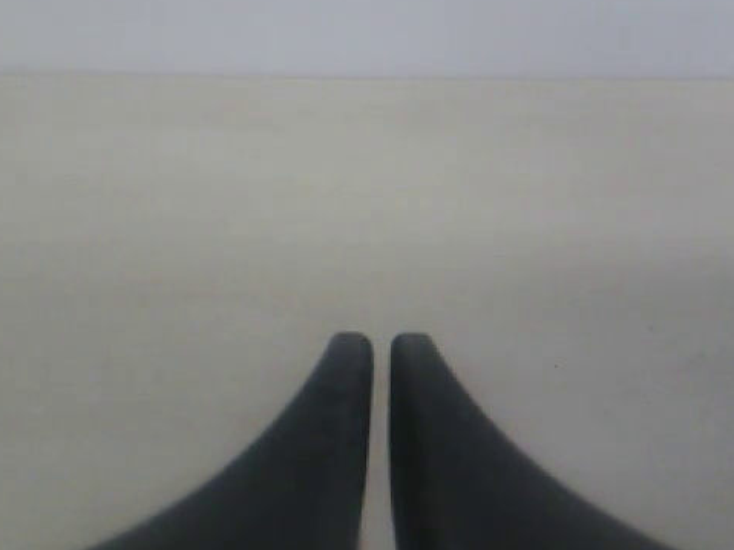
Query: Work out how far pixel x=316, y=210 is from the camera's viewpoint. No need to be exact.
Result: 49 cm
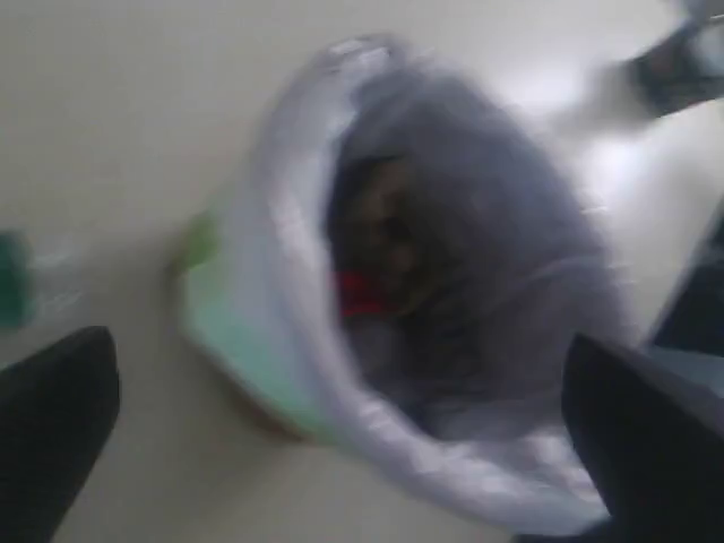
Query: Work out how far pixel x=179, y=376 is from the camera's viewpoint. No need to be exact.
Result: 41 cm
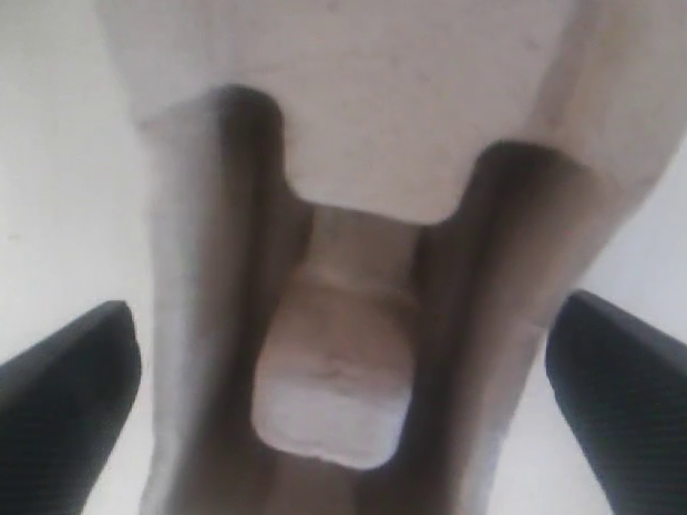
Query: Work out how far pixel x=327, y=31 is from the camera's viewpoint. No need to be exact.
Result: 6 cm
